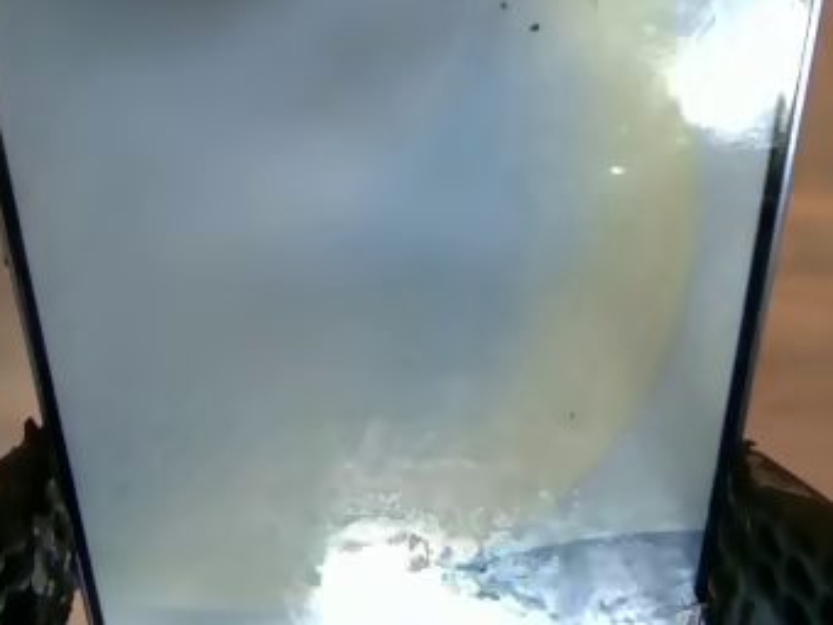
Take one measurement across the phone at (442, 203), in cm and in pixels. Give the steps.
True size ≈ 7.7 cm
Endpoints: (1, 203), (782, 203)
Size in the image = 782 - 1 = 781 px
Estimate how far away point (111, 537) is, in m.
0.09
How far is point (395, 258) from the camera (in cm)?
7.9
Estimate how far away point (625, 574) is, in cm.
9.3
